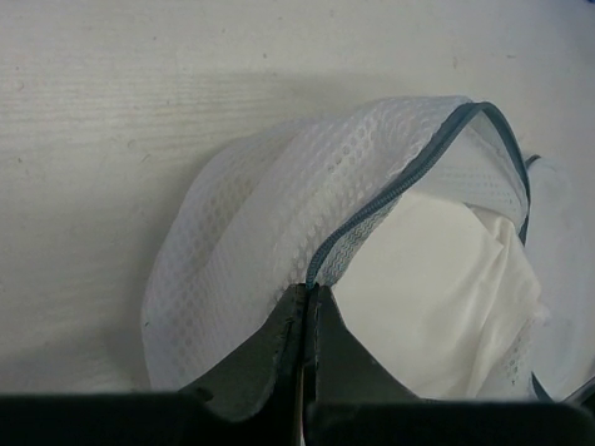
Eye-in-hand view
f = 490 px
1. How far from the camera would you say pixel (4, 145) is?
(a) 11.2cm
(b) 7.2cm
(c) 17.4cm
c
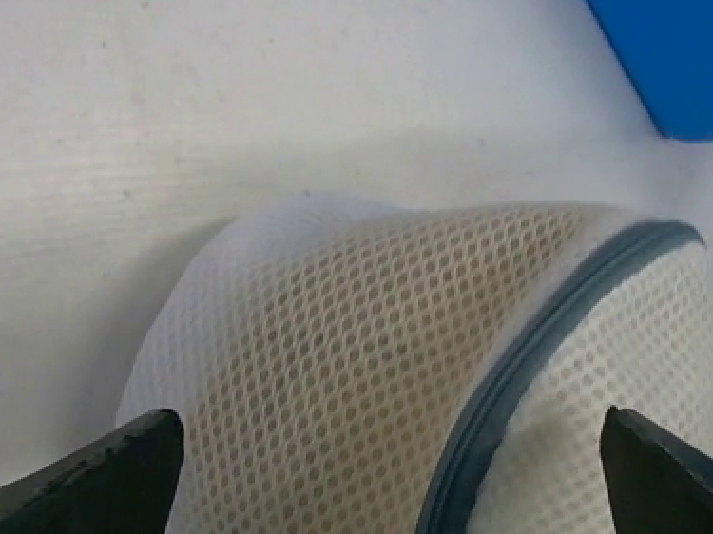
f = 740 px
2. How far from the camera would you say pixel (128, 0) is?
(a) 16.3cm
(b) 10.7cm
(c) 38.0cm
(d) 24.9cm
d
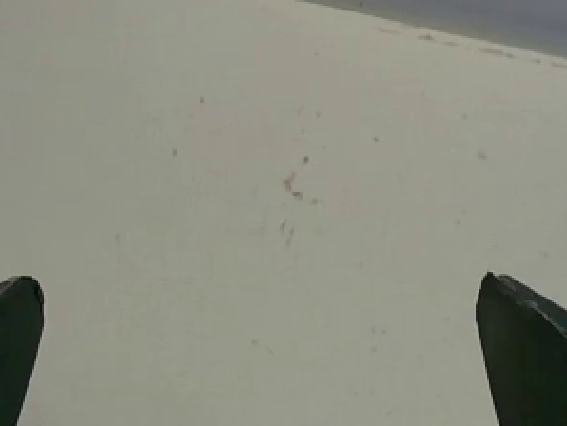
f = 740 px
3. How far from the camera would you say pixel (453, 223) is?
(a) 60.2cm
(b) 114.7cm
a
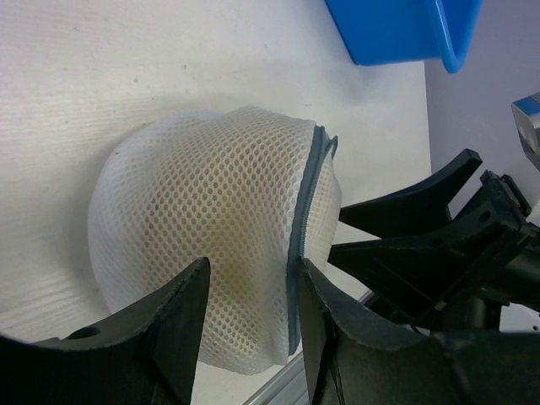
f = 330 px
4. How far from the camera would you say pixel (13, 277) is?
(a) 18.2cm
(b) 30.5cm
a
